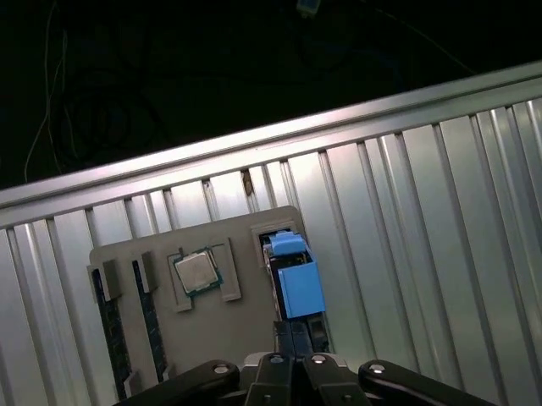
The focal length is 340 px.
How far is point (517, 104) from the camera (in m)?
0.340
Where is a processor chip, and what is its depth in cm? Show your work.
Position in the image: (196, 270)
Edges: (180, 279), (215, 265)
Apparent size = √((215 − 180)² + (279 − 265)²) = 38 px
True size ≈ 3.5 cm
Distance from the camera = focal length × true size / apparent size = 340 × 3.5 / 38 = 31.3 cm
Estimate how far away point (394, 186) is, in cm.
33.7
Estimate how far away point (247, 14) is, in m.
1.141
